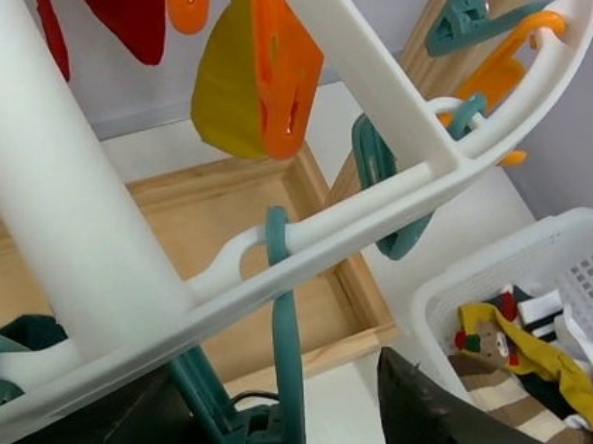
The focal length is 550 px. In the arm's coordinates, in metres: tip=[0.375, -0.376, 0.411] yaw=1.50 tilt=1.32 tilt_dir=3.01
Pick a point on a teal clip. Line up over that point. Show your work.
Teal clip: pixel (257, 434)
Spot straight below the gripper: (279, 361)
Error right in the picture ≈ -0.007 m
Error up in the picture ≈ -0.022 m
Picture right, in the arm's axes = (cos(yaw), sin(yaw)) = (cos(1.50), sin(1.50)) = (0.071, 0.997)
Picture up, in the arm's axes = (-sin(yaw), cos(yaw)) = (-0.997, 0.071)
Move = error right * picture right + error up * picture up = -0.007 * (0.071, 0.997) + (-0.022) * (-0.997, 0.071) = (0.021, -0.009) m
New position = tip + move = (0.375, -0.376) + (0.021, -0.009) = (0.396, -0.385) m
Length of the move = sqrt(0.021^2 + (-0.009)^2) = 0.023 m
Lined up before the move (within 0.02 m)? 0.023 >= 0.02, so no
